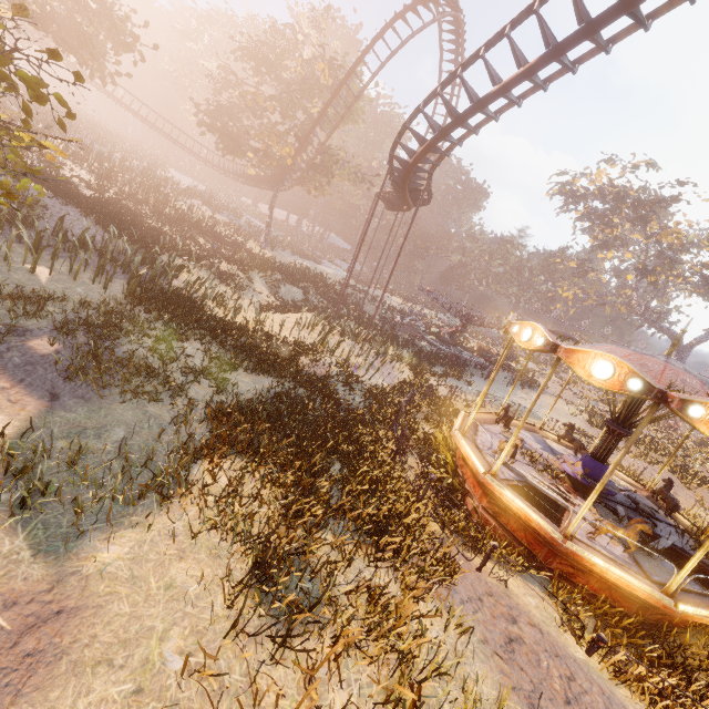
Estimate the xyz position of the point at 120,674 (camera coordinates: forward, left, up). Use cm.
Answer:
(309, 204, -279)

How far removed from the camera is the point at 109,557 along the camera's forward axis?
3.93m

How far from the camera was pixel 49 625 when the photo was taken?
3.22 m

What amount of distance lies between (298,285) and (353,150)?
62.1 m

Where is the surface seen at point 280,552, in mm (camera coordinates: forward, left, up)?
(4754, 988, -2652)

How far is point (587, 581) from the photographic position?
758 centimetres

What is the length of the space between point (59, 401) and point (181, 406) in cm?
194

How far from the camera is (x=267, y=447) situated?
679 centimetres

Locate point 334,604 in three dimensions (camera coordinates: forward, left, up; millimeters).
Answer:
(4461, 258, -3144)

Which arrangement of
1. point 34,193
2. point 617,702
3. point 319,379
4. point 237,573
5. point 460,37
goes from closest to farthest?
point 237,573 → point 617,702 → point 319,379 → point 34,193 → point 460,37

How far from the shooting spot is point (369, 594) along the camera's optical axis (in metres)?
4.81

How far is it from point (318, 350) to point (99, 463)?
9.89 meters

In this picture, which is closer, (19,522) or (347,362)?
(19,522)

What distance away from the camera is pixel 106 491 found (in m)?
4.50

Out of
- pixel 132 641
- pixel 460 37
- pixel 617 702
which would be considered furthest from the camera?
pixel 460 37

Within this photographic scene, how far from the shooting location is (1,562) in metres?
3.53

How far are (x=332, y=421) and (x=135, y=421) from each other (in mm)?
5316

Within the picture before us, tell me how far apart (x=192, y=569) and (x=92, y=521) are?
1344 millimetres

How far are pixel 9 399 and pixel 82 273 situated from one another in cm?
698

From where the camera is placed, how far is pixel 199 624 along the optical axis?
12.0 feet

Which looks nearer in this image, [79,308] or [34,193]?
[79,308]

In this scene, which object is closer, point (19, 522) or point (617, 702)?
point (19, 522)

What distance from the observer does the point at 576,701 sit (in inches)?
191
